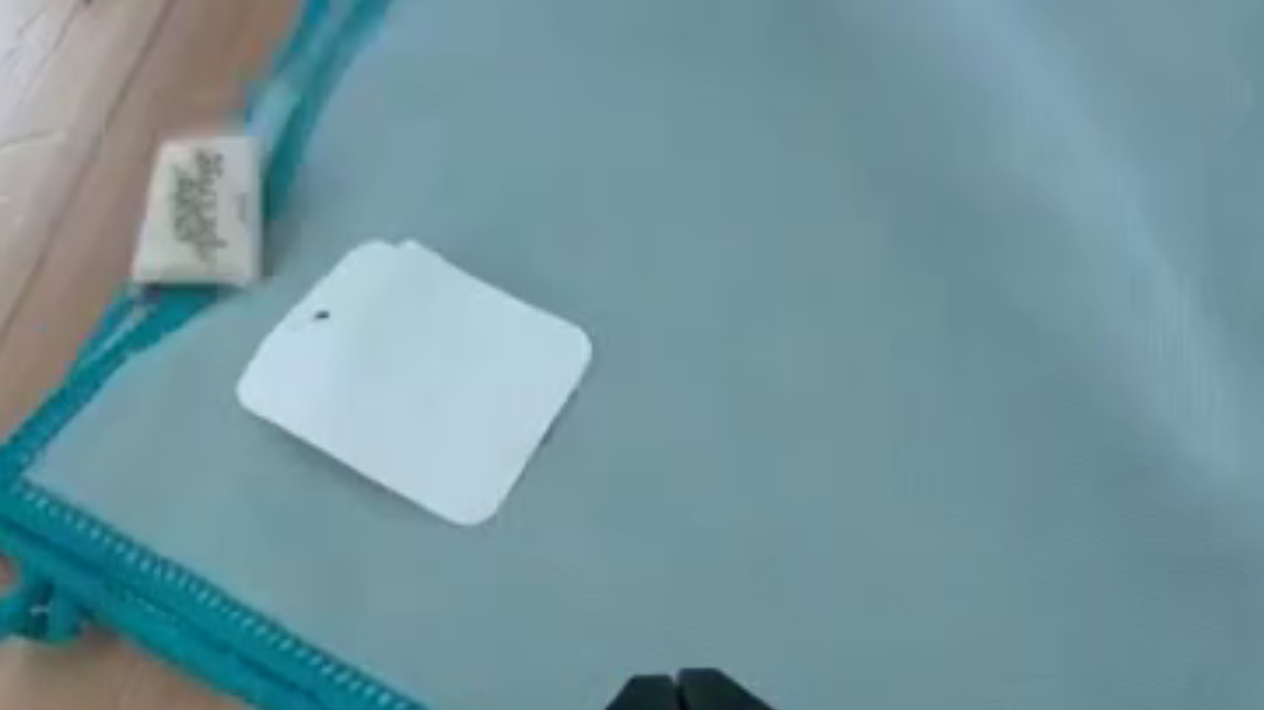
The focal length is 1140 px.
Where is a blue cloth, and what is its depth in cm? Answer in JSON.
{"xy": [954, 162], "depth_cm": 17.0}
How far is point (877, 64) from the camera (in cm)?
18.2
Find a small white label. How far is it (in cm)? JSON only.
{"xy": [418, 372], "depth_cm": 18.0}
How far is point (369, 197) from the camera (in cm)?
20.0
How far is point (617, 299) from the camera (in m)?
0.176
